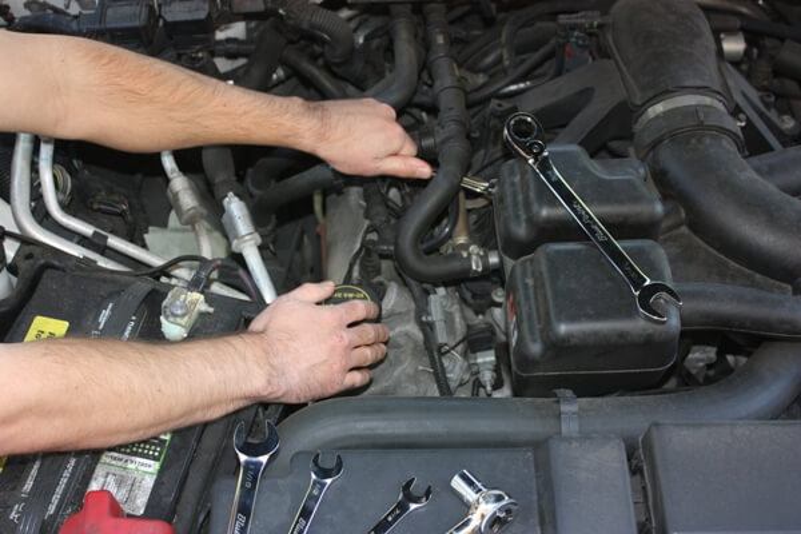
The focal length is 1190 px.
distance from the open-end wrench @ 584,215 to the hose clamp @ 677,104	0.20 metres.
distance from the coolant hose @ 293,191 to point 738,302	0.49 metres.
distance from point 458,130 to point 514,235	0.19 metres.
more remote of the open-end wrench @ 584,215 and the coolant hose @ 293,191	The coolant hose.
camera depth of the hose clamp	1.15 metres.
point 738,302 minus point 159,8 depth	-0.27 metres.
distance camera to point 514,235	1.06 metres.
